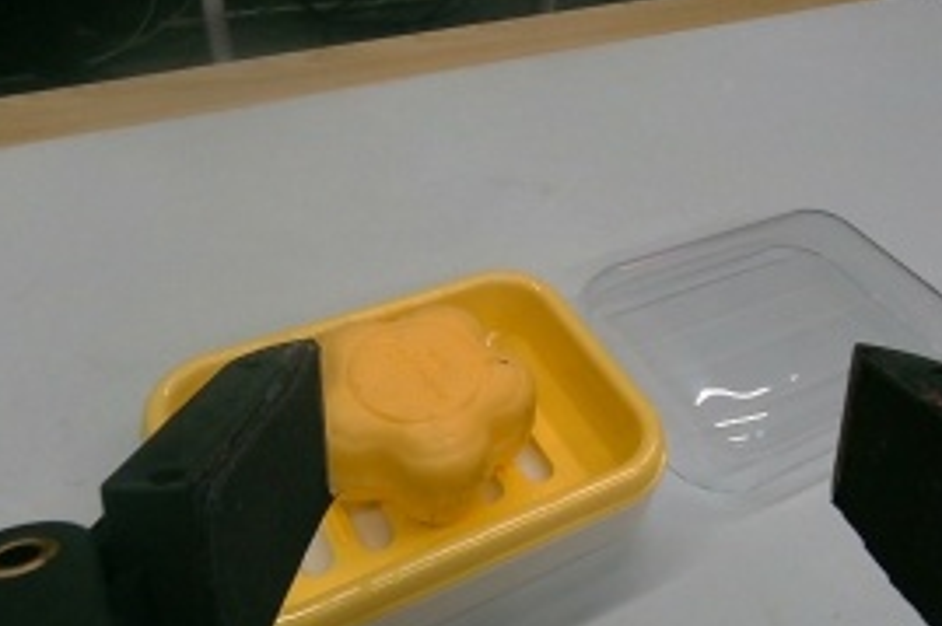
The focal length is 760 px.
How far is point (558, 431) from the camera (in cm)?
24.1
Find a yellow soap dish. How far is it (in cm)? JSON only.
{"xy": [397, 571], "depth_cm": 17.6}
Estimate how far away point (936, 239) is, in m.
0.346
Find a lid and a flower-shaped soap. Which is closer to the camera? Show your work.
Lid: pixel (733, 316), depth ≈ 30.0 cm
Flower-shaped soap: pixel (428, 389), depth ≈ 20.2 cm
Compare the depths: 20.2 < 30.0
Closer: flower-shaped soap
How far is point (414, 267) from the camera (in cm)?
30.6
